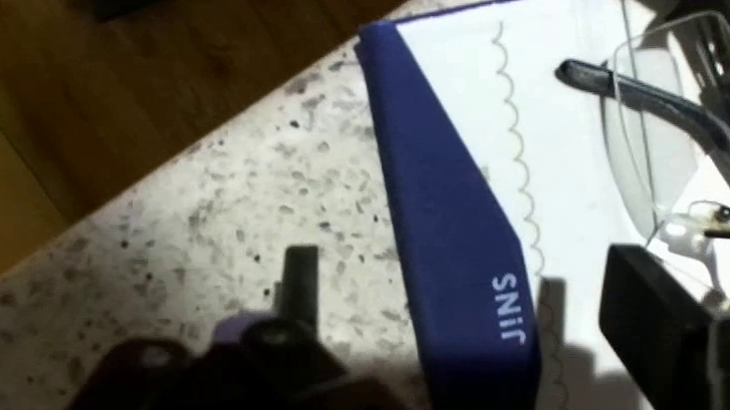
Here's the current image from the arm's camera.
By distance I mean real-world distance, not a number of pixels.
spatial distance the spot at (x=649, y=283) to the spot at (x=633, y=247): 1.5 cm
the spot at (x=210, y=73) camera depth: 120.1 cm
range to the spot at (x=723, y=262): 21.7 cm
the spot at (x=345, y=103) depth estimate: 20.8 cm
